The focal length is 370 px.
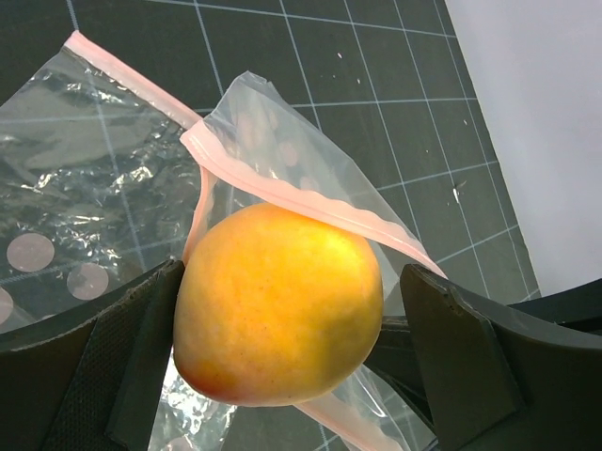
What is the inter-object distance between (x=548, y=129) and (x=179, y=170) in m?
0.573

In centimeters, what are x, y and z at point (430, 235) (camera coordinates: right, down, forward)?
(16.4, 1.0, 47.0)

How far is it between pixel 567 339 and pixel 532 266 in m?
0.625

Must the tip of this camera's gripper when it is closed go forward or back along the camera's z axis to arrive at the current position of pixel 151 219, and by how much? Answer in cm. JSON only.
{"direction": "forward", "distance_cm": 14.3}

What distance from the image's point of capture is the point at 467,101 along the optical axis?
0.584 m

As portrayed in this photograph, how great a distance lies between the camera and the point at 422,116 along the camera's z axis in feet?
1.678

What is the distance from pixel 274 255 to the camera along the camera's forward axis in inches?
4.69

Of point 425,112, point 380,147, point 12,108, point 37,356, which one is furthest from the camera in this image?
point 425,112

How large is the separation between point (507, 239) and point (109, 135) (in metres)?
0.556

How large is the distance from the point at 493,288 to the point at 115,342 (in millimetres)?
539

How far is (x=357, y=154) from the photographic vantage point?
429 millimetres

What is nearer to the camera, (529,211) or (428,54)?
(428,54)

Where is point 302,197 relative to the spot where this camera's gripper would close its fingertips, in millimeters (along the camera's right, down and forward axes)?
(3, -29, -18)

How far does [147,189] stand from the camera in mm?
295

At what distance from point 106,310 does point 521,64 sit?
2.299 ft

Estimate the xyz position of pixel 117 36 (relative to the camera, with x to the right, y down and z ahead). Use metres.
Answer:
(-0.154, -0.160, 0.305)

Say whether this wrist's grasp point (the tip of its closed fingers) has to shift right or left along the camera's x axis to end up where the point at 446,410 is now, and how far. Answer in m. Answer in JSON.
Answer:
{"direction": "right", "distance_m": 0.046}

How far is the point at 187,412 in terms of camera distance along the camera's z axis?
0.277 meters

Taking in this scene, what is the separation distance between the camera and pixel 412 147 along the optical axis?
0.486 metres

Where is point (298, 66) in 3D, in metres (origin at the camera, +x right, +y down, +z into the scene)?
(-0.004, -0.178, 0.406)

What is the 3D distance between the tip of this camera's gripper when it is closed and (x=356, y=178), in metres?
0.284

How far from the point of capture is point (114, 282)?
0.884ft

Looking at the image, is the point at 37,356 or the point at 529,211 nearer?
the point at 37,356

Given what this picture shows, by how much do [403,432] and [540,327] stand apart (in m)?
0.365

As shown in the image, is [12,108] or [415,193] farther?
[415,193]

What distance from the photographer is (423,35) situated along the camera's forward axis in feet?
1.813

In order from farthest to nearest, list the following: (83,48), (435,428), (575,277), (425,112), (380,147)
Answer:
(575,277)
(425,112)
(380,147)
(83,48)
(435,428)
